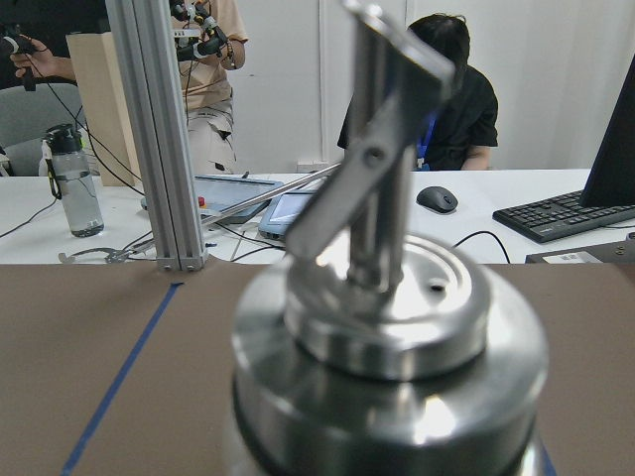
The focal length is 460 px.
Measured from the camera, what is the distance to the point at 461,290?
0.499 feet

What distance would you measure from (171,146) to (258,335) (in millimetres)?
463

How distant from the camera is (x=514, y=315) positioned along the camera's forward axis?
0.167 metres

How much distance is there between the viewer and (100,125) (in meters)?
1.237

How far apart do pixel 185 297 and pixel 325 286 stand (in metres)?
0.486

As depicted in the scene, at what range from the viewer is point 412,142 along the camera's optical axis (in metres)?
0.130

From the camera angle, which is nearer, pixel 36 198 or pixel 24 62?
pixel 36 198

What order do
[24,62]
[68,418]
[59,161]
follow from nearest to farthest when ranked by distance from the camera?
[68,418] < [59,161] < [24,62]

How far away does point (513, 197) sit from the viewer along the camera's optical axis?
1.122 meters

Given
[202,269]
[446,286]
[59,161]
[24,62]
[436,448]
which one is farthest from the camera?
[24,62]

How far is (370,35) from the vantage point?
124mm

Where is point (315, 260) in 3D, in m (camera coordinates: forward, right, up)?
(0.150, -0.001, -0.008)

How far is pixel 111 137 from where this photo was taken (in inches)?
49.11

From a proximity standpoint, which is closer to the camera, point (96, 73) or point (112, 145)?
point (96, 73)

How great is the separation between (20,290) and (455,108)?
4.402 feet

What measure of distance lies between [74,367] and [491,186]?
1036 millimetres

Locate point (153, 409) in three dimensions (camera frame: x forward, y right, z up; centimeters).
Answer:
(43.8, -15.8, -16.5)

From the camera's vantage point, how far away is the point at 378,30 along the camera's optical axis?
0.122 m

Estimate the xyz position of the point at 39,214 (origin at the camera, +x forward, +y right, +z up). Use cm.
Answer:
(114.1, -69.6, 5.4)

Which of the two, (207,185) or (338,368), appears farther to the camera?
(207,185)

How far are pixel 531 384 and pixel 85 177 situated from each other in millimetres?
1024

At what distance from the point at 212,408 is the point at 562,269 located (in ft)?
1.634

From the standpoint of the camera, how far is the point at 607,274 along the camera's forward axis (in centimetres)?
62.2
